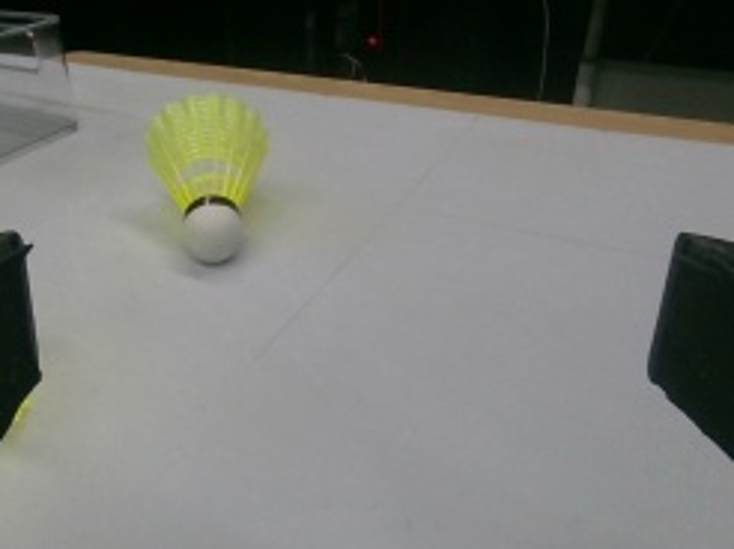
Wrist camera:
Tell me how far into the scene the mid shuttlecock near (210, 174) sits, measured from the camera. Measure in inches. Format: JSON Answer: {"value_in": 11.9}
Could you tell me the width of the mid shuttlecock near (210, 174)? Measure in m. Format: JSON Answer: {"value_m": 0.049}
